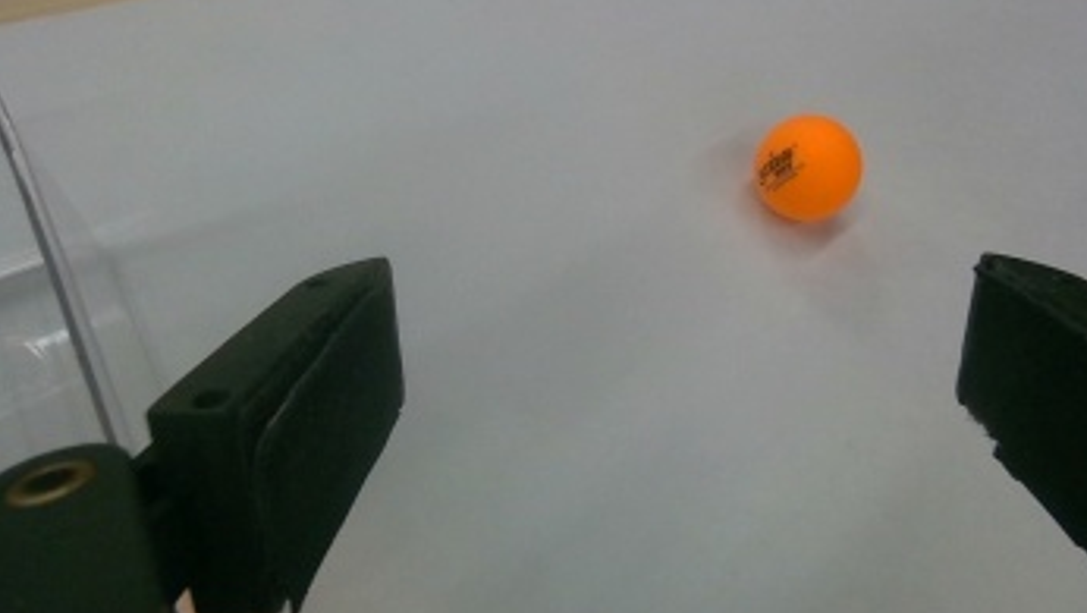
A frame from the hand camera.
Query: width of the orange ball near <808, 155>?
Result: 3.9 centimeters
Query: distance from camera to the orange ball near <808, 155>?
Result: 24.1 centimeters
